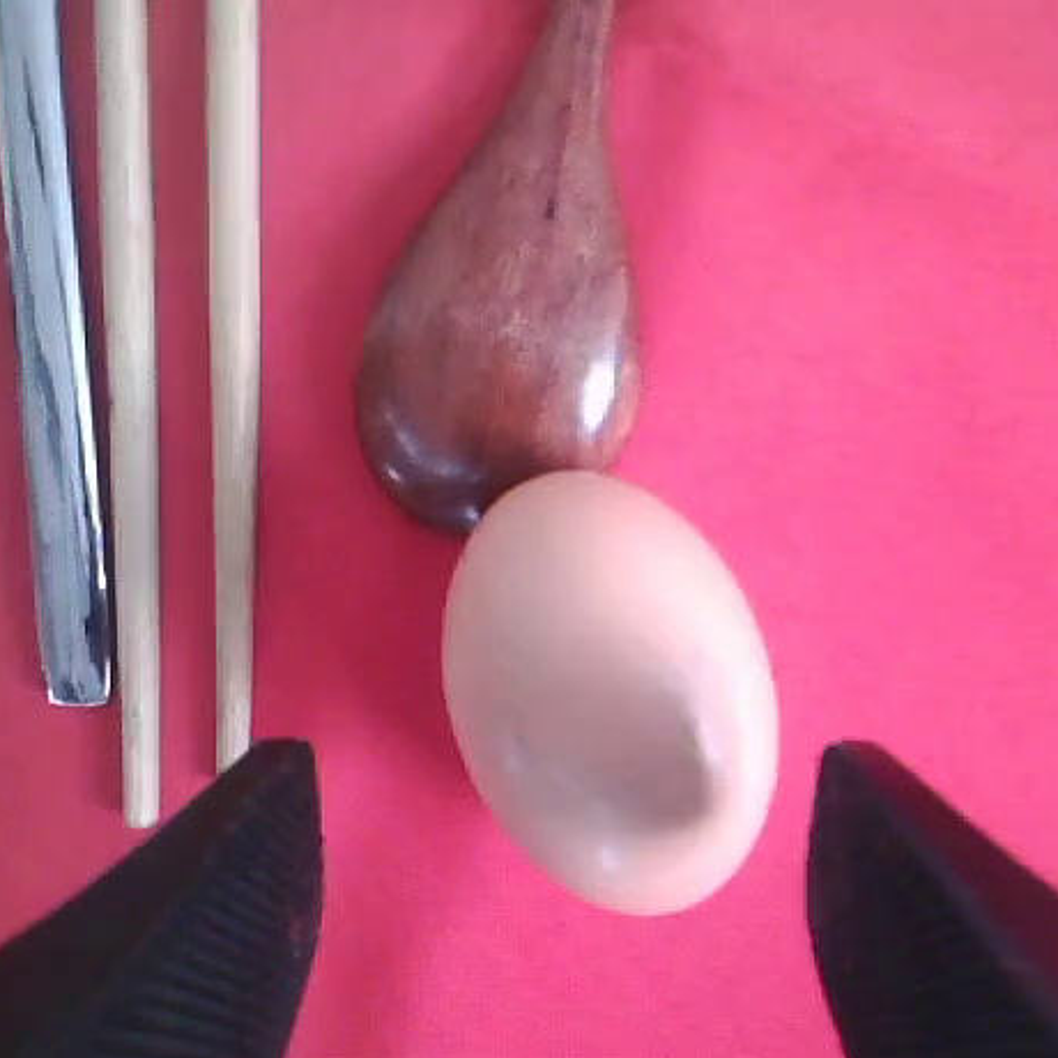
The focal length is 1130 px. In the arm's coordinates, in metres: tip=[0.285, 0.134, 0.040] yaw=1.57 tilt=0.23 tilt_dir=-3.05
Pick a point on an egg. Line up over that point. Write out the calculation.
Egg: at (610, 686)
Going straight down, the gripper lands at: (574, 777)
Offset right in the image ~ 0.004 m
Offset up in the image ~ 0.011 m
Image right, in the arm's axes = (cos(yaw), sin(yaw)) = (cos(1.57), sin(1.57)) = (0.001, 1.000)
Image up, in the arm's axes = (-sin(yaw), cos(yaw)) = (-1.000, 0.001)
Move = offset right * image right + offset up * image up = 0.004 * (0.001, 1.000) + 0.011 * (-1.000, 0.001) = (-0.011, 0.004) m
Target = tip + move = (0.285, 0.134) + (-0.011, 0.004) = (0.274, 0.138) m
Distance to move = sqrt((-0.011)**2 + 0.004**2) = 0.012 m
Lined up before the move (within 0.02 m)? 0.012 < 0.02, so yes
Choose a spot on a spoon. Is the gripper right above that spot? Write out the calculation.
Spoon: at (502, 346)
Going straight down, the gripper lands at: (574, 777)
Offset right in the image ~ -0.011 m
Offset up in the image ~ 0.051 m
Image right, in the arm's axes = (cos(yaw), sin(yaw)) = (cos(1.57), sin(1.57)) = (0.001, 1.000)
Image up, in the arm's axes = (-sin(yaw), cos(yaw)) = (-1.000, 0.001)
Move = offset right * image right + offset up * image up = -0.011 * (0.001, 1.000) + 0.051 * (-1.000, 0.001) = (-0.051, -0.011) m
Target = tip + move = (0.285, 0.134) + (-0.051, -0.011) = (0.234, 0.123) m
Distance to move = sqrt((-0.051)**2 + (-0.011)**2) = 0.052 m
Lined up (within 0.02 m)? 0.052 >= 0.02, so no
